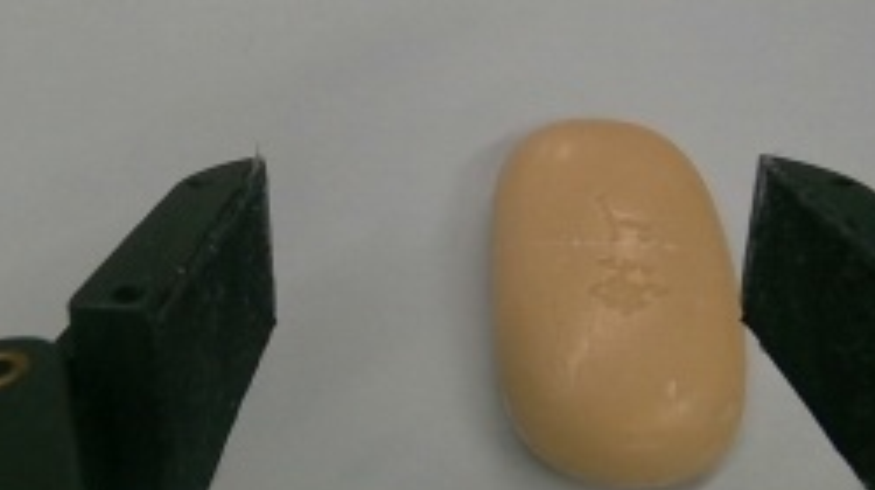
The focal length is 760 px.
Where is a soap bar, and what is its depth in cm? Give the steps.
Position in the image: (617, 292)
Opposite edges: (617, 120), (617, 488)
Span in pixels = 488 - 120 = 368 px
Physical span ≈ 8.8 cm
Distance from the camera = focal length * physical span / span in pixels = 760 * 8.8 / 368 = 18.2 cm
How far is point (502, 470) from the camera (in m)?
0.17
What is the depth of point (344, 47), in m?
0.24
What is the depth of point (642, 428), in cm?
15.4
